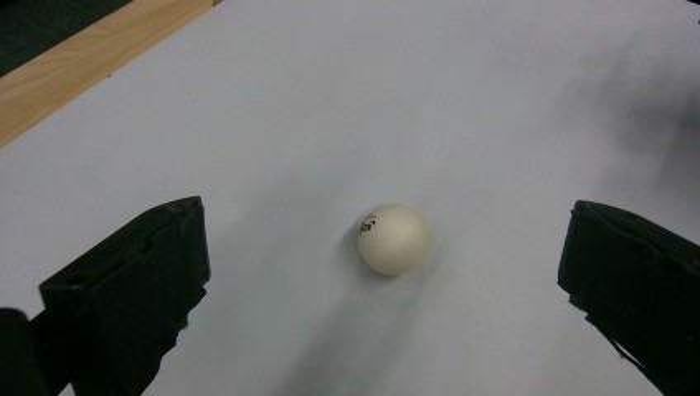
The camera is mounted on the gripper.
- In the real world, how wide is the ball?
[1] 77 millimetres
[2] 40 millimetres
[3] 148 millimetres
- 2
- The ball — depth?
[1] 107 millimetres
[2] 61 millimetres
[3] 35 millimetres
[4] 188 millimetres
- 4
